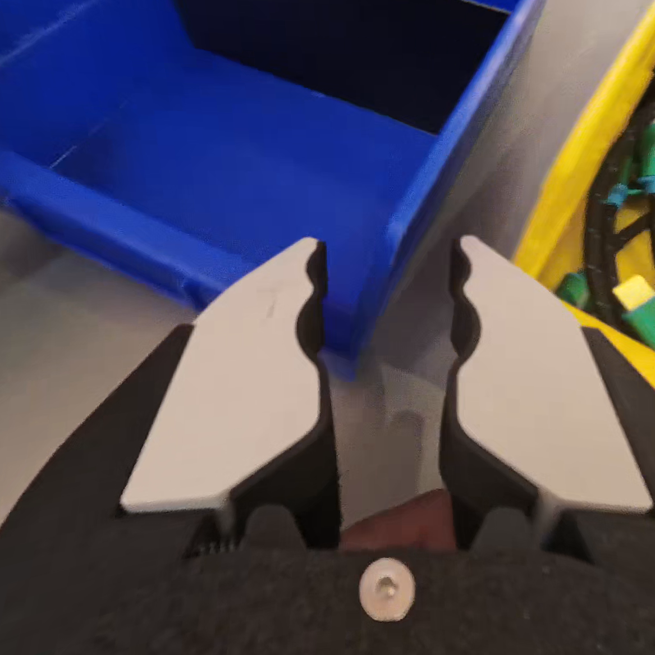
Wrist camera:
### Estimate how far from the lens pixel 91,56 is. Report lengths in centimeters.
That's 23.3 cm.

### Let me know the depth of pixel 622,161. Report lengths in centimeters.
I'd say 15.8 cm.

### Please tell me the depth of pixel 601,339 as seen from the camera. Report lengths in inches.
That's 3.3 in.

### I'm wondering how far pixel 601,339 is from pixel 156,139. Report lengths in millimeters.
Somewhere around 241 mm.

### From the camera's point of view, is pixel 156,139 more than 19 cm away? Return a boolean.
True

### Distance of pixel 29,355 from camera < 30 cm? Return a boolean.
True

